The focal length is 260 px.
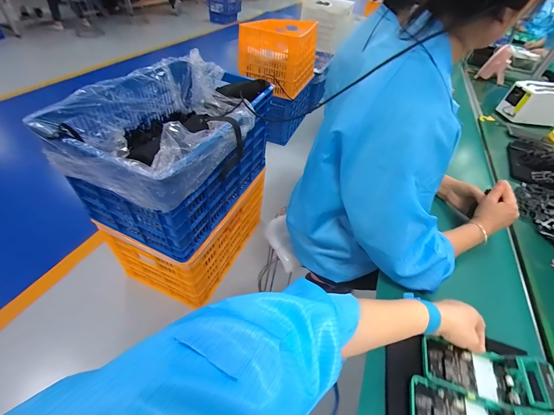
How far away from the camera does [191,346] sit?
7.68 inches

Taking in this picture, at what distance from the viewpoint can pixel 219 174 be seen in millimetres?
865

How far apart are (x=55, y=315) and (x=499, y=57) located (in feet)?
8.070

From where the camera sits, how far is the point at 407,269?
0.480m

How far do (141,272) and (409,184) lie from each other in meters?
1.113

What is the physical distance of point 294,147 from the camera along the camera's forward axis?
7.283 ft

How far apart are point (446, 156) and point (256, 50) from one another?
156.9 centimetres

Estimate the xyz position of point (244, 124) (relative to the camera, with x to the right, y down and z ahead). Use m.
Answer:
(-0.104, -0.265, 0.820)

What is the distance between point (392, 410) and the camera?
39.4 cm

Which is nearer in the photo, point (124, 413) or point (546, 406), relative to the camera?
point (124, 413)

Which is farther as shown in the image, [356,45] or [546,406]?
[356,45]

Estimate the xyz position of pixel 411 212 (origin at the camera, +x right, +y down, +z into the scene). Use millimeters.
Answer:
(225, 8, 430)

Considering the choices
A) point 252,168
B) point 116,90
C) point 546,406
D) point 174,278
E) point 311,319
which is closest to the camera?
point 311,319

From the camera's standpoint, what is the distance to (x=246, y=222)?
1.333m

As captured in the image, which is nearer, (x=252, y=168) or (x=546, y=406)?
(x=546, y=406)

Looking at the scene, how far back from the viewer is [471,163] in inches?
66.11

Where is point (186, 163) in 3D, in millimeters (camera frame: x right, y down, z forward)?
(-220, -108, 626)

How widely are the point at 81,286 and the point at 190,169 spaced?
82.6 cm

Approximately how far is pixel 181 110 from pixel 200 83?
175mm

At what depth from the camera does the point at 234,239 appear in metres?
1.246

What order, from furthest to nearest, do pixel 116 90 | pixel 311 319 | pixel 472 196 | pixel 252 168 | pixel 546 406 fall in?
pixel 252 168
pixel 116 90
pixel 472 196
pixel 546 406
pixel 311 319

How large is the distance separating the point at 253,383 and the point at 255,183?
3.491ft

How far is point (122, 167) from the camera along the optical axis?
58.3 cm
